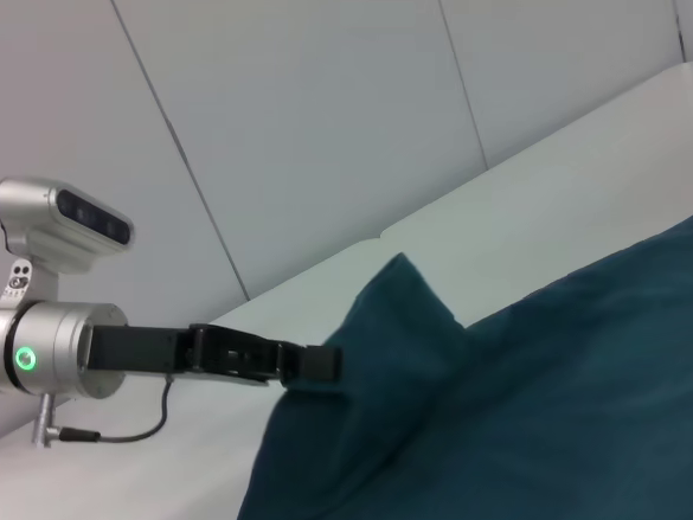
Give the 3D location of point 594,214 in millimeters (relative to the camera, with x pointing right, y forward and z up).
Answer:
(250, 731, 46)

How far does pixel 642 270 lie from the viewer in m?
0.584

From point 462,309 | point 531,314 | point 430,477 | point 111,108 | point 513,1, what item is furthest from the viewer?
point 513,1

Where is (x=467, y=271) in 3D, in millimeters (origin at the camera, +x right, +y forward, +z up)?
(121, 720, -12)

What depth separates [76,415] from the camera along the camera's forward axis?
757 millimetres

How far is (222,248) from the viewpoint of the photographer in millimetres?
872

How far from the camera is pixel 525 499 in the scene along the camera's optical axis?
402 millimetres

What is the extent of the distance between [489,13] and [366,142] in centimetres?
24.6

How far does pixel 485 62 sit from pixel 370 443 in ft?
2.181

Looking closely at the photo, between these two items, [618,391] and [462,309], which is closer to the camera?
[618,391]

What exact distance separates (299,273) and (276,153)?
0.155m

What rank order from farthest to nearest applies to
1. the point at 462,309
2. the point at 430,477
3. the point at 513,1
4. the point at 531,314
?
the point at 513,1, the point at 462,309, the point at 531,314, the point at 430,477

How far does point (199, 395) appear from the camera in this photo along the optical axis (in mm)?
692

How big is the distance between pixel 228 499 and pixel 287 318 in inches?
11.11

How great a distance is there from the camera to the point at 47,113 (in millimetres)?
756

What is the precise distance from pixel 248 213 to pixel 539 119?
45.4 cm

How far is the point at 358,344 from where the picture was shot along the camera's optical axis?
47.5cm

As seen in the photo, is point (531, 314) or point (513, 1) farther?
point (513, 1)

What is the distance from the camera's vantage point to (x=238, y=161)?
0.858 meters

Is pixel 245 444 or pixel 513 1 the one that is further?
pixel 513 1

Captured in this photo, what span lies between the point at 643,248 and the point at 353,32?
1.496 ft

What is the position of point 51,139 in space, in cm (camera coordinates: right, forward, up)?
(-31.0, 76.2, 12.7)

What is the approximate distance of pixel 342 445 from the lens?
1.507 ft
